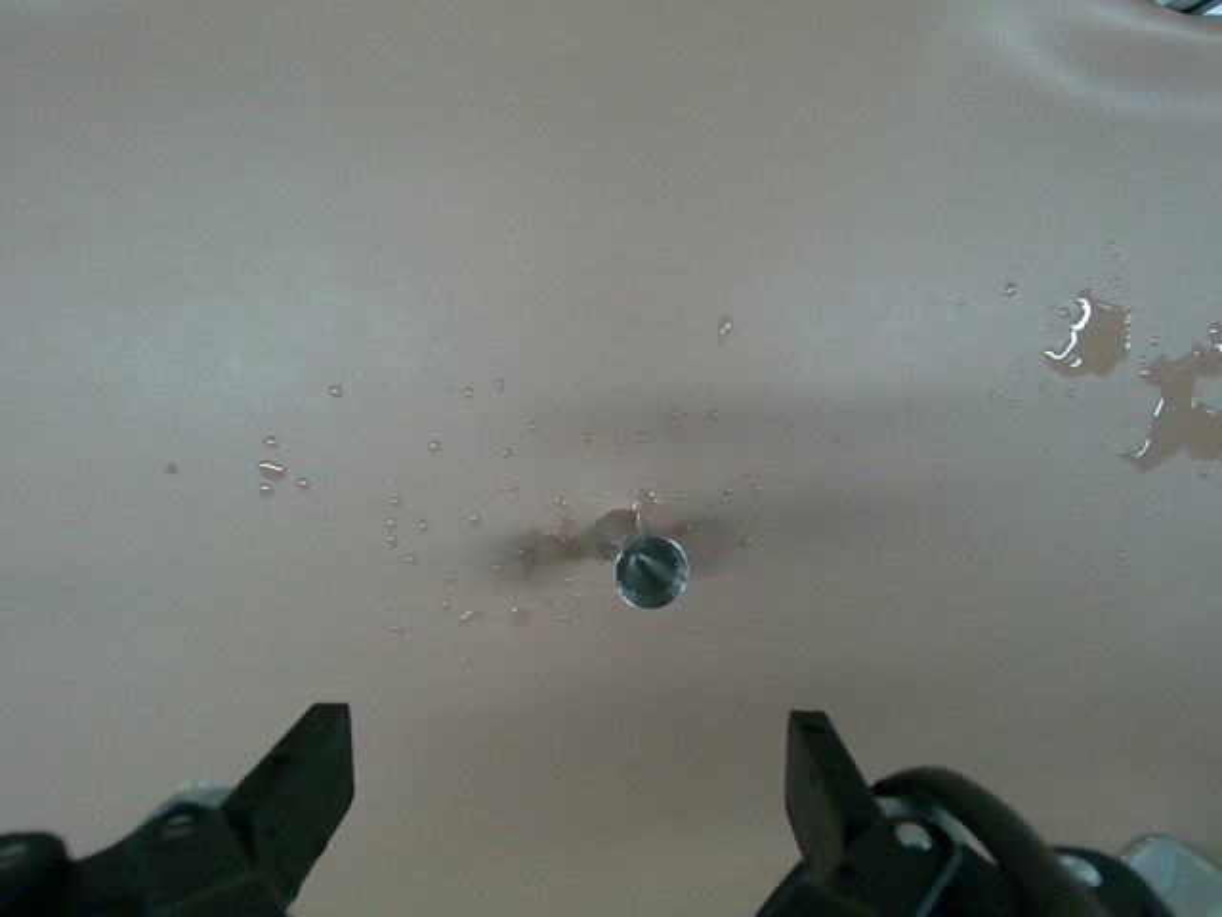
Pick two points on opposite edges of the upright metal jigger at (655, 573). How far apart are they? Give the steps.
Real size ≈ 4.8 cm
Endpoints: (615, 573), (688, 573)
Apparent size = 688 - 615 = 73 px
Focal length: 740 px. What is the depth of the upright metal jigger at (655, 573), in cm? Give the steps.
Distance from the camera = focal length × real size / apparent size = 740 × 4.8 / 73 = 48.7 cm
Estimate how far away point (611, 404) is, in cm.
56.5
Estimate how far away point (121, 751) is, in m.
0.545
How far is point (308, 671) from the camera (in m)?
0.557
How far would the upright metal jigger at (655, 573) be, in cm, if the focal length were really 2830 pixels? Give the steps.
Distance from the camera = focal length × real size / apparent size = 2830 × 4.8 / 73 = 186.1 cm
